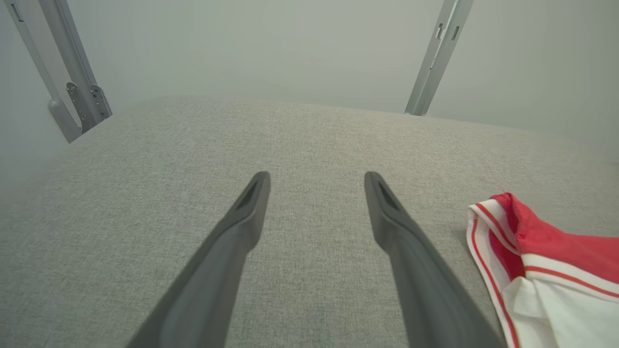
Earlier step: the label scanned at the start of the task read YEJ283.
Need the camera-distance difference: pixel 502,97 minus pixel 498,173. In cm, please. Format: JSON
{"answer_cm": 43.3}
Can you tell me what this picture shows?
Two dark gripper fingers reach over a grey textured surface, with a crumpled red and white cloth item at the right and pale walls with metal rails behind.
Is the garment located at 546,241 less than 7 centimetres out from the lens? Format: JSON
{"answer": false}
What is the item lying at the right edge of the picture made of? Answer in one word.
Fabric
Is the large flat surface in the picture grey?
Yes, it is.
What's the straight distance from pixel 260,94 over to the garment located at 546,241, in cm? Format: JSON
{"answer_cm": 69.8}
State how much farther from the camera pixel 434,65 is than pixel 153,197. In cm, please. Format: JSON
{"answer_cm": 46.1}
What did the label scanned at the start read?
YEJ283
